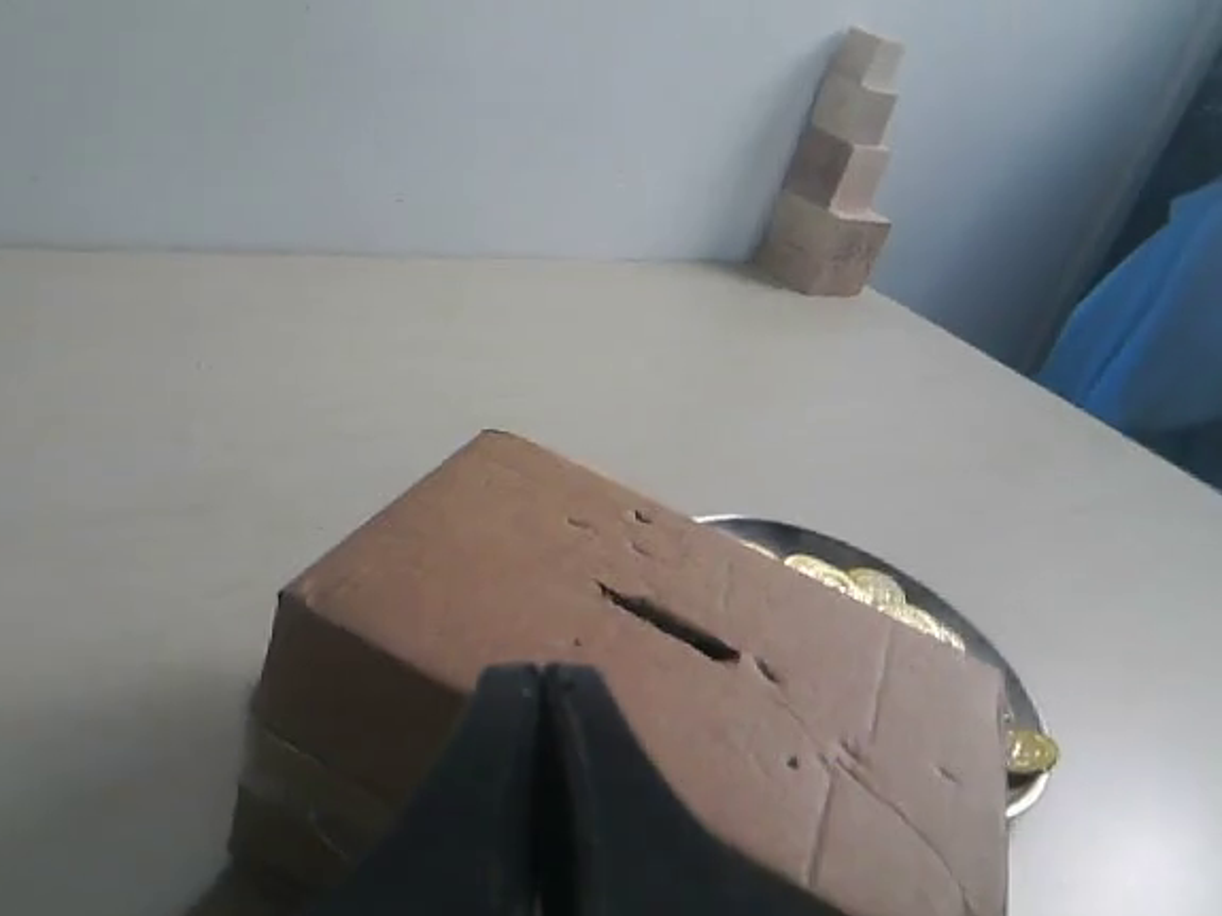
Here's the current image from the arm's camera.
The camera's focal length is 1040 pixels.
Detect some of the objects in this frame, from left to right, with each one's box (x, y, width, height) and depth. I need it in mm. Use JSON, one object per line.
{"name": "brown cardboard box", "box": [230, 720, 165, 168], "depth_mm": 281}
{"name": "round metal plate", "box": [697, 514, 353, 306], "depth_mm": 554}
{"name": "stacked wooden block tower", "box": [757, 28, 146, 267], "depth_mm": 968}
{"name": "brown cardboard box", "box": [757, 189, 133, 106], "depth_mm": 983}
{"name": "gold coin", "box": [784, 555, 83, 46], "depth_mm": 537}
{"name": "brown cardboard box", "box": [784, 125, 106, 88], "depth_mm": 956}
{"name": "brown cardboard box", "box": [810, 72, 87, 75], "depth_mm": 925}
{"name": "brown cardboard box", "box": [831, 28, 72, 63], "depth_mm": 906}
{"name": "gold coin", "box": [848, 567, 57, 39], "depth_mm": 538}
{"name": "gold coin", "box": [880, 604, 61, 36], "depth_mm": 523}
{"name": "gold coin", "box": [1007, 729, 53, 47], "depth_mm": 444}

